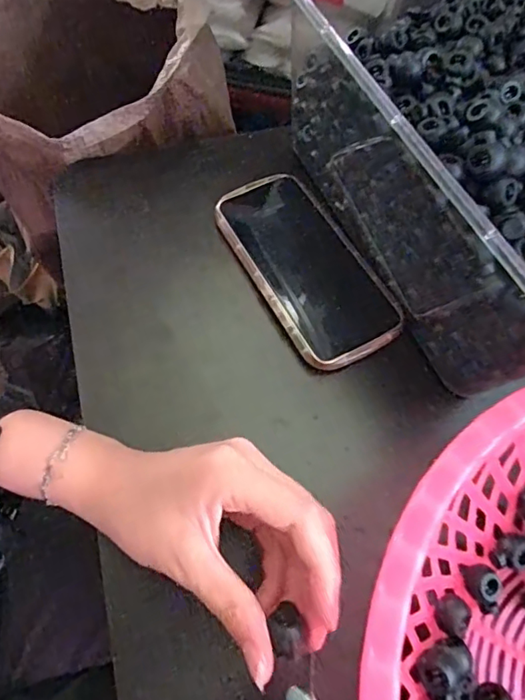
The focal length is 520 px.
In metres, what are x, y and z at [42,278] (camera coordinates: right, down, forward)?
(-0.443, -0.145, 1.003)

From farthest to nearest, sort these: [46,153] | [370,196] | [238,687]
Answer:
[46,153] → [370,196] → [238,687]

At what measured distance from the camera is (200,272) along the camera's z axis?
0.377 metres

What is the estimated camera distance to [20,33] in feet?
1.850

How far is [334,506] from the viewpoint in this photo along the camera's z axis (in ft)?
1.095

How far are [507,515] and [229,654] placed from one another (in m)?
0.169

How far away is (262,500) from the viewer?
235 millimetres

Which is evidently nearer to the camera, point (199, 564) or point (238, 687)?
point (199, 564)

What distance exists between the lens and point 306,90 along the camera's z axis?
361 millimetres

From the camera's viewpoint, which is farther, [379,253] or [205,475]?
[379,253]

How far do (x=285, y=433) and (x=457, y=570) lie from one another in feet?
0.379

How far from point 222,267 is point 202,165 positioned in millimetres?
103

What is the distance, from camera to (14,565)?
1.234 ft

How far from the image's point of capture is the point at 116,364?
1.130 feet

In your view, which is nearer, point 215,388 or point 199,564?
point 199,564

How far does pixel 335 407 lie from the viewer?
35.6 centimetres

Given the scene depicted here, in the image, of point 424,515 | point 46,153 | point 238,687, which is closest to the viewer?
point 424,515

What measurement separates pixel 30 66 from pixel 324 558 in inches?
25.27

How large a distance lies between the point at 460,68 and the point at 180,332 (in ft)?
0.794

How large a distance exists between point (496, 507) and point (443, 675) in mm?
87

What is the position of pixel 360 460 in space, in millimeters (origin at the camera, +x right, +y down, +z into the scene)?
(60, 67, 346)

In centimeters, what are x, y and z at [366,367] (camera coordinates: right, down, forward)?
(6.9, 1.0, 36.5)

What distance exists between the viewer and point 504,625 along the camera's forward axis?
0.307 metres
